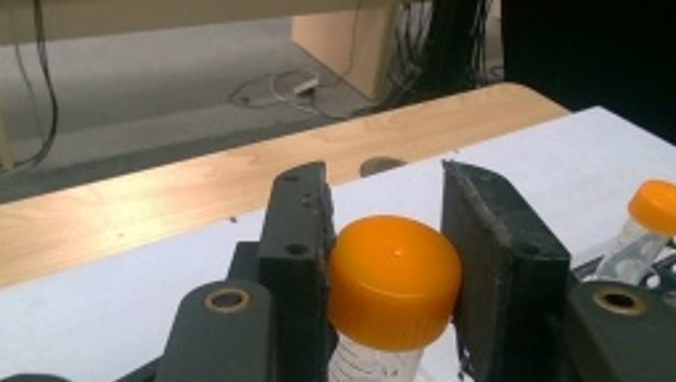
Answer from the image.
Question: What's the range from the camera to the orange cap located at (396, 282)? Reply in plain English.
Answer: Along the camera's viewing axis, the orange cap located at (396, 282) is 0.09 m out.

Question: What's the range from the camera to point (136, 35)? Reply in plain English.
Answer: Along the camera's viewing axis, point (136, 35) is 2.26 m out.

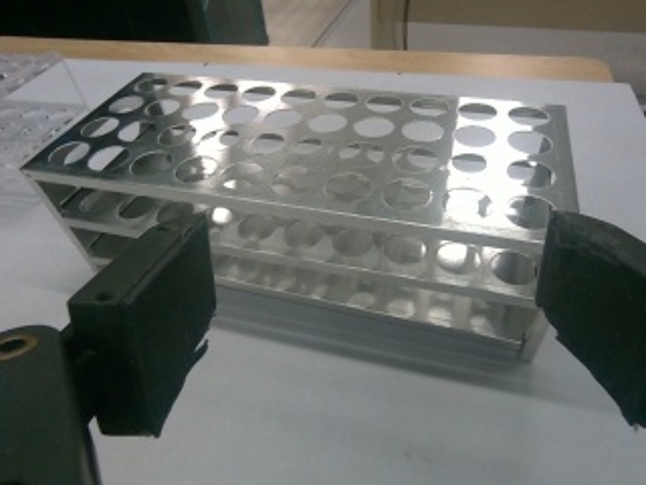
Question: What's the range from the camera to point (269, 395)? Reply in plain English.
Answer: Along the camera's viewing axis, point (269, 395) is 0.20 m out.

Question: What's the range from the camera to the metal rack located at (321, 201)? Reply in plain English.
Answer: Along the camera's viewing axis, the metal rack located at (321, 201) is 0.17 m out.

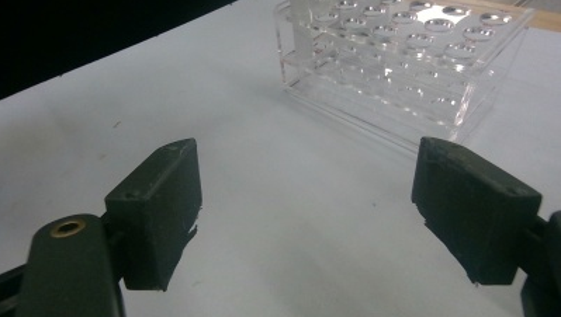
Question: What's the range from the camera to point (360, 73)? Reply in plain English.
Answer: Along the camera's viewing axis, point (360, 73) is 0.21 m out.

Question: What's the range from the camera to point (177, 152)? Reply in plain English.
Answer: Along the camera's viewing axis, point (177, 152) is 0.09 m out.

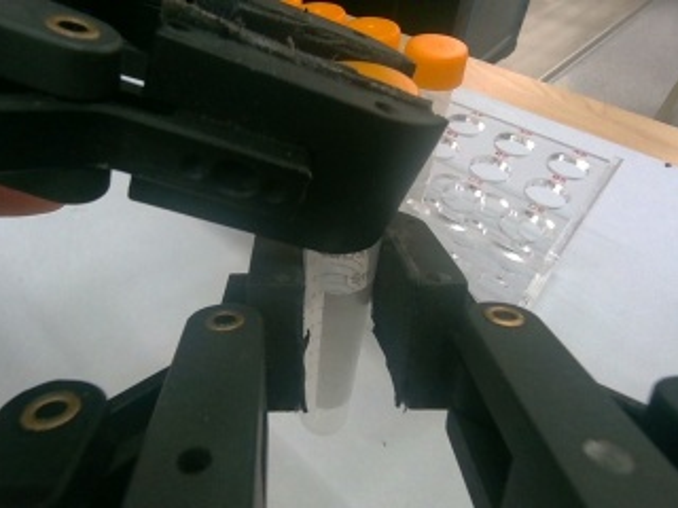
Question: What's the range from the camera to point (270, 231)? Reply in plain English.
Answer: Along the camera's viewing axis, point (270, 231) is 0.07 m out.

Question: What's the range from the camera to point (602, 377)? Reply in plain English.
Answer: Along the camera's viewing axis, point (602, 377) is 0.21 m out.

